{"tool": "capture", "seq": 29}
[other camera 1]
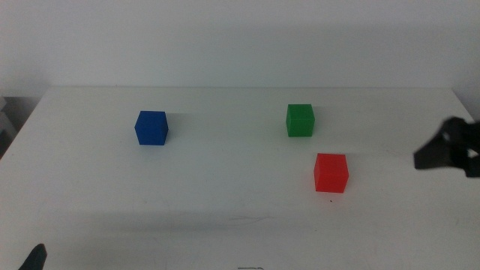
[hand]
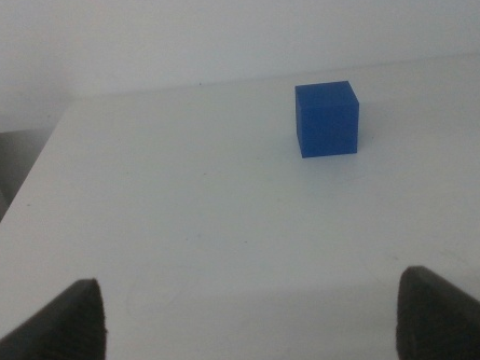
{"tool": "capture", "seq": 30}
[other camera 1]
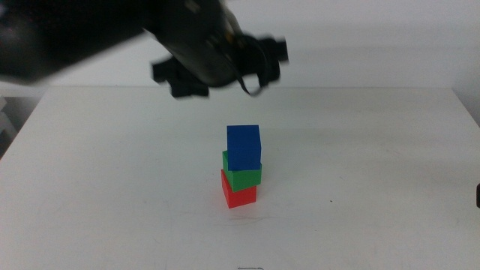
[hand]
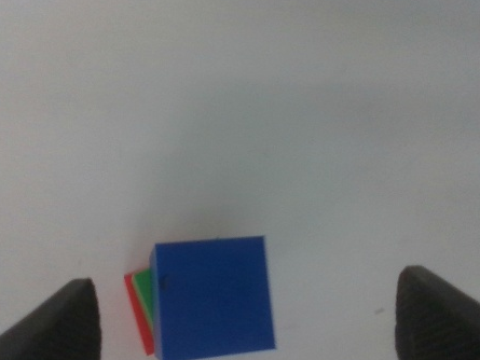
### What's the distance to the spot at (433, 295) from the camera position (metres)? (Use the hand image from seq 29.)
0.098

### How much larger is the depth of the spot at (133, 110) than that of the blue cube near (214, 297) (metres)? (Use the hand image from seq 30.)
0.175

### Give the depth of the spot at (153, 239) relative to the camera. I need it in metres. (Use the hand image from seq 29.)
0.377

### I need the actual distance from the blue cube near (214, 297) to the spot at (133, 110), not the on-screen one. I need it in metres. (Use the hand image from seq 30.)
0.219

